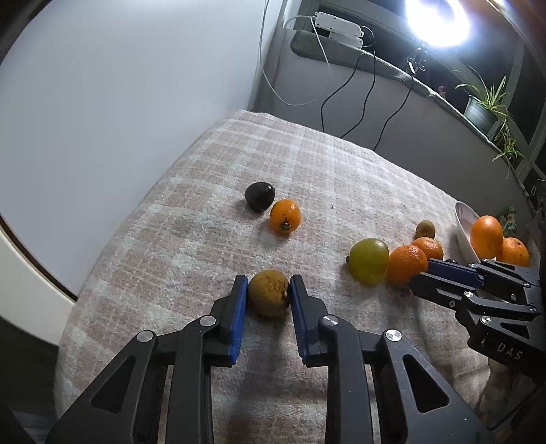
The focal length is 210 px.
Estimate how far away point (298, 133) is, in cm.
29.2
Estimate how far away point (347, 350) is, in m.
0.060
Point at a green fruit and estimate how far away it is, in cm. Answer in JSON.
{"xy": [368, 256], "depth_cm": 13.7}
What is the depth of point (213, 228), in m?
0.150
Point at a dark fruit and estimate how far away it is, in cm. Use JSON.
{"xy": [260, 193], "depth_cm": 16.3}
